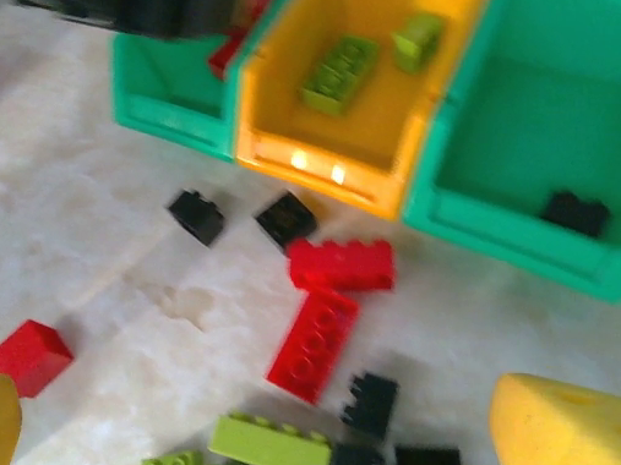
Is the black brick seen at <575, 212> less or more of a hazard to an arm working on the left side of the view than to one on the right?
Less

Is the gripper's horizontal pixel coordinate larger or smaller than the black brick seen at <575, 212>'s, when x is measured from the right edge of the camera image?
Larger

